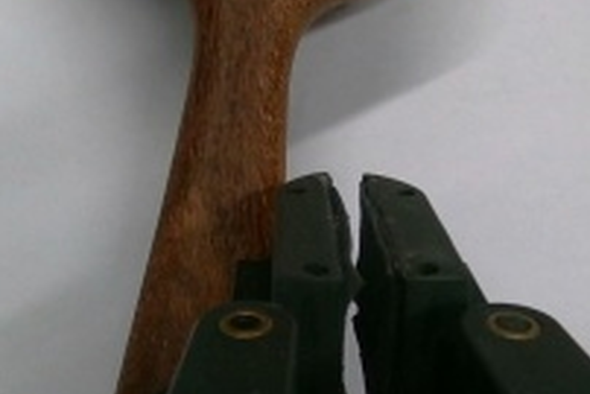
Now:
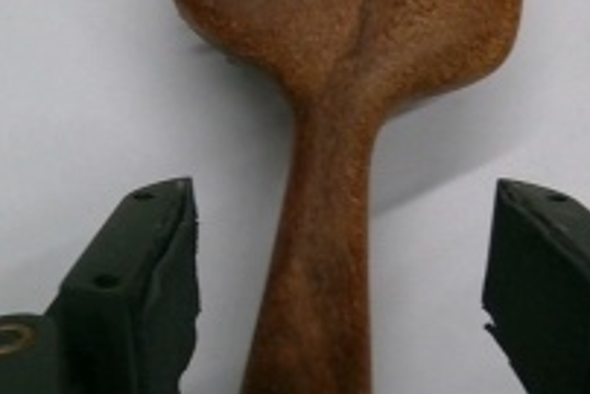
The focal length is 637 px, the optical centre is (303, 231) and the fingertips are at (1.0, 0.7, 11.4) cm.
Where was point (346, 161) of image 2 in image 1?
[258, 70]
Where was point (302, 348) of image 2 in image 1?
[199, 296]
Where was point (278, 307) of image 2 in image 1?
[172, 247]
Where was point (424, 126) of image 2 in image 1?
[362, 33]
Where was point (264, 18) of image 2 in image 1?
out of view
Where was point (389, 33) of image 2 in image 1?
out of view
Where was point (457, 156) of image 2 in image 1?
[401, 67]
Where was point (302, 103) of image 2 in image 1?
out of view
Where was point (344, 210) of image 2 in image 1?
[255, 130]
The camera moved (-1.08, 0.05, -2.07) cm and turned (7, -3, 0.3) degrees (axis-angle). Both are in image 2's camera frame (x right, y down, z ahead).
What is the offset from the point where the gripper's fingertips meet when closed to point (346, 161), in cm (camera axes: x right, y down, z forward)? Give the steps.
Match in image 1: (258, 70)
Lens distortion: small
Without the rotation = (258, 70) rotated by (-7, 3, -0.3) degrees = (291, 151)
Shift in x = 291 - 346 = -55 px
Pixels from centre = 291 - 303 = -12 px
Depth = (focal length * move right - pixels from centre * move ahead) / shift = (637 * (-1.08) - (-12) * (-2.07)) / (-55) = (-687.96 - 24.84) / (-55) = -712.8 / (-55) = 13.0 cm
Right of the camera = (x - centre x) * depth / focal length = (346 - 303) * 13.0 / 637 = 0.9 cm
Down from the camera = (y - centre y) * depth / focal length = (161 - 231) * 13.0 / 637 = -1.4 cm
Offset = (right, down, depth) - fingertips = (0.9, -1.4, 13.0) - (1.0, 0.7, 11.4) = (-0.1, -2.1, 1.6) cm
Between the fingers? no
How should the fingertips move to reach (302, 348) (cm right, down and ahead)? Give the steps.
Match in image 1: (199, 296)
Lens distortion: small
Without the rotation = (199, 296) rotated by (-7, 3, -0.3) degrees = (232, 376)
Shift in x = 232 - 302 = -70 px
Pixels from centre = 232 - 303 = -71 px
Depth = (focal length * move right - pixels from centre * move ahead) / shift = (637 * (-1.08) - (-71) * (-2.07)) / (-70) = (-687.96 - 146.97) / (-70) = -834.93 / (-70) = 11.9 cm
Right of the camera = (x - centre x) * depth / focal length = (302 - 303) * 11.9 / 637 = 0.0 cm
Down from the camera = (y - centre y) * depth / focal length = (348 - 231) * 11.9 / 637 = 2.2 cm
Offset = (right, down, depth) - fingertips = (0.0, 2.2, 11.9) - (1.0, 0.7, 11.4) = (-1.0, 1.5, 0.5) cm
Between the fingers? maybe
